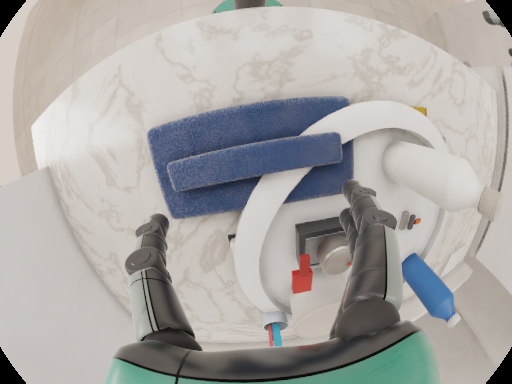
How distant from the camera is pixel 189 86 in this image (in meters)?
0.258

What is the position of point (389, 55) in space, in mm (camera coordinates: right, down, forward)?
(282, -288, 227)

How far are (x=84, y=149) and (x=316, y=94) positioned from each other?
1.694ft

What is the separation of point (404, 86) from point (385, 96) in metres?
0.074

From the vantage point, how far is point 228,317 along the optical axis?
0.487 metres

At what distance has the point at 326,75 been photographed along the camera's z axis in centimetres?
25.5

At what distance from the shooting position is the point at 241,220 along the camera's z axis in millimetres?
315

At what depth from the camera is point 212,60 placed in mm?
243

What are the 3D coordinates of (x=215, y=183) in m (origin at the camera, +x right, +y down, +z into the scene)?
(-0.062, -0.013, 0.271)

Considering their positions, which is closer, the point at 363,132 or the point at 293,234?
the point at 363,132

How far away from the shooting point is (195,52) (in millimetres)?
235

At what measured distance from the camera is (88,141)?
27.6 centimetres

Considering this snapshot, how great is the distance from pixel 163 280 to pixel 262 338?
74.5 centimetres

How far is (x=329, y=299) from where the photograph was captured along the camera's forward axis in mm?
298

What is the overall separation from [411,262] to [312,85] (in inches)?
22.47

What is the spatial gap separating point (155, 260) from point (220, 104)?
269mm

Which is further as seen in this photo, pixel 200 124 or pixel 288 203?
pixel 288 203

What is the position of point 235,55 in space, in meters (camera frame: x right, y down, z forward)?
(-0.034, -0.229, 0.241)

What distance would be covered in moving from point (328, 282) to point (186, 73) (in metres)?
0.500

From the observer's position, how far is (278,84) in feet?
0.861

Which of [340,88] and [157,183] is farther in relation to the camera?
[157,183]
